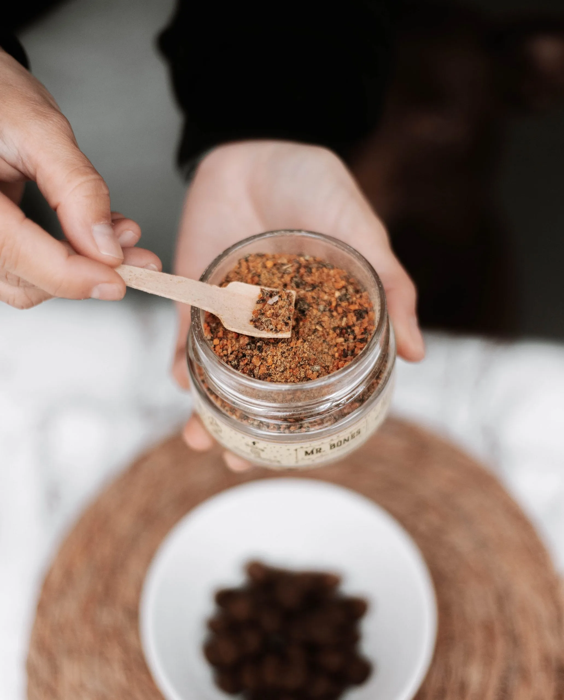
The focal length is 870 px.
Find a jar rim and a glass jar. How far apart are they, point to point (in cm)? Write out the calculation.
Jar rim: at (301, 384), depth ≈ 28.1 cm
Glass jar: at (294, 404), depth ≈ 28.7 cm
Gap across the image ≈ 0.7 cm
Depth gap = 28.7 − 28.1 = 0.6 cm
Total distance = √(gap across the image² + depth gap²) = √(0.7² + 0.6²) = 0.9 cm
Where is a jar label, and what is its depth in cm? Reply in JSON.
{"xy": [297, 448], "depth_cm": 30.2}
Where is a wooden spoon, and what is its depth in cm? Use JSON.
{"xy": [206, 298], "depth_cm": 28.9}
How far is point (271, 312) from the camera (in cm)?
29.0
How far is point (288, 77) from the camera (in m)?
0.405
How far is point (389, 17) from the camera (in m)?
0.411
